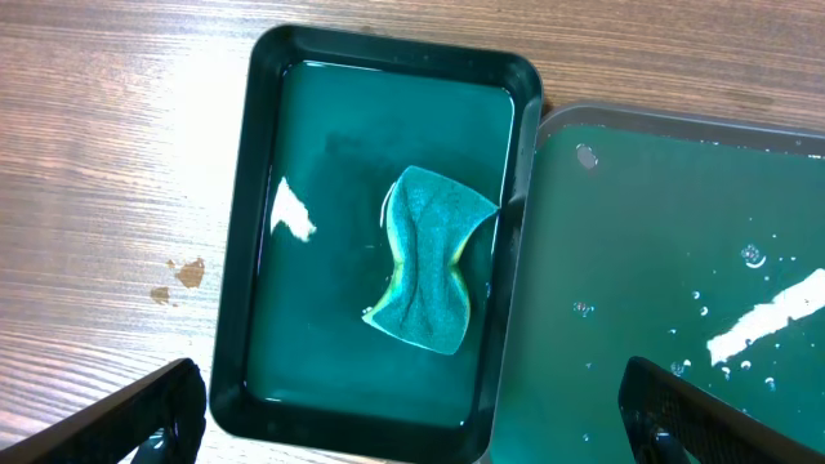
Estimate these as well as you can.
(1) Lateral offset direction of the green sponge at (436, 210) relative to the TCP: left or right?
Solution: Right.
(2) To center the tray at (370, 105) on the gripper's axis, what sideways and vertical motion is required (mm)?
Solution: Left: 31 mm, up: 22 mm.
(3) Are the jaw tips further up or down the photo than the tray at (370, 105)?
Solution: Down.
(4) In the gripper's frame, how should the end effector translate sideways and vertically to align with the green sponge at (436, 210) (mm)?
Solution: Right: 15 mm, down: 34 mm.
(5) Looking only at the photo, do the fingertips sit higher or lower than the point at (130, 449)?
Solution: Higher.
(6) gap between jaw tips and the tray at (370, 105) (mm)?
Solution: 243 mm.
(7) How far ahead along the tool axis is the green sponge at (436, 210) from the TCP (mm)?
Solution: 178 mm.
